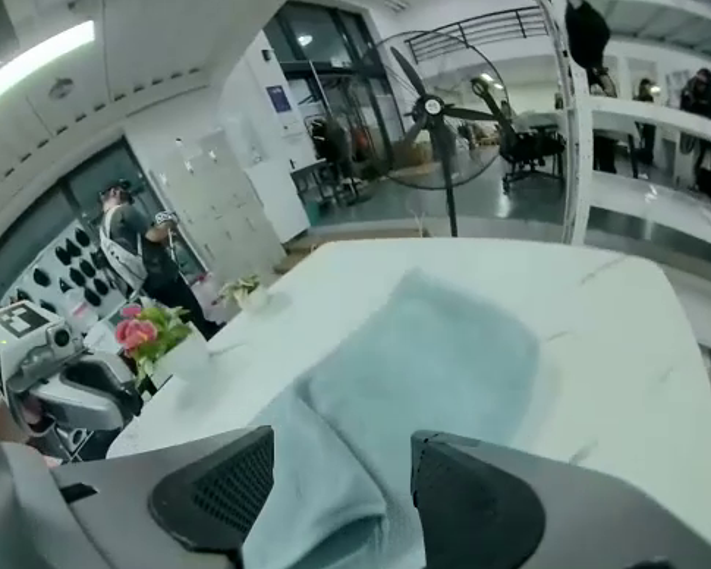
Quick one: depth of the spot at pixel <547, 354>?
Somewhere near 16.3 centimetres.
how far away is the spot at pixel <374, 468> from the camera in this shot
Somewhere near 13.1 centimetres.
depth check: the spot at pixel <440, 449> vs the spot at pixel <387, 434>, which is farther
The spot at pixel <387, 434> sits farther back.
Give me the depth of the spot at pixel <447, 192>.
Around 117.1 centimetres.
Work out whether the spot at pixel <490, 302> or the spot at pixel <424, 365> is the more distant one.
The spot at pixel <490, 302> is farther.
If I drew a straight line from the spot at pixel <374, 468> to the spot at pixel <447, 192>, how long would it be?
Straight line: 131.9 centimetres.
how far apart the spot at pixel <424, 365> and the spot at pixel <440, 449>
Estimated: 14.8 centimetres.
